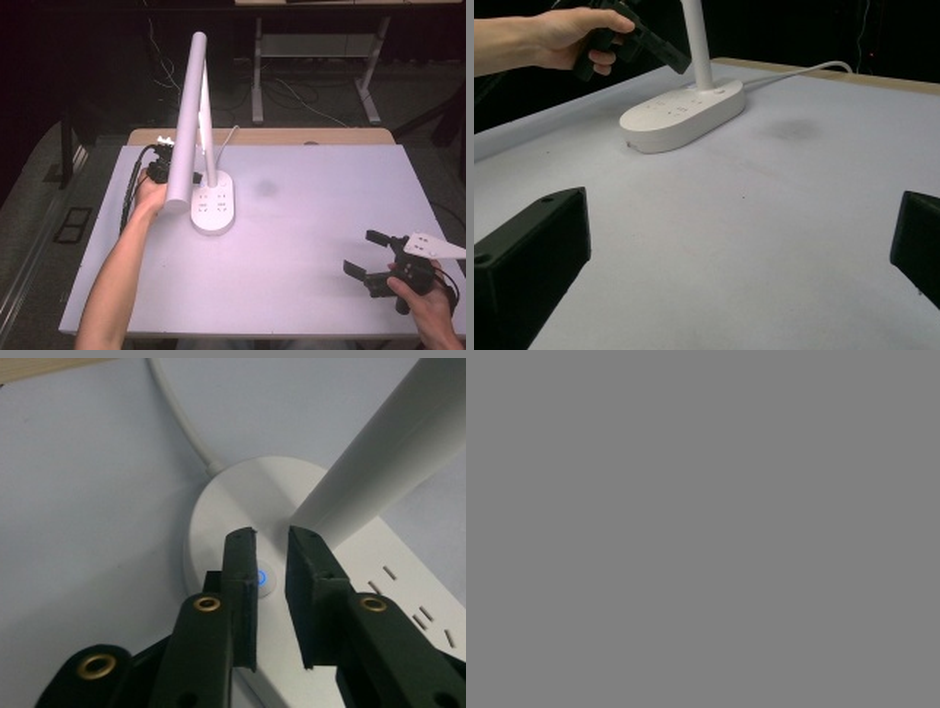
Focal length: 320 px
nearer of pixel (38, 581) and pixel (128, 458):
pixel (38, 581)
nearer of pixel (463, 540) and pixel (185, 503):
pixel (185, 503)
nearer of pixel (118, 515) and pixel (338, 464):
pixel (338, 464)
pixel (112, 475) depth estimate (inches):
6.8
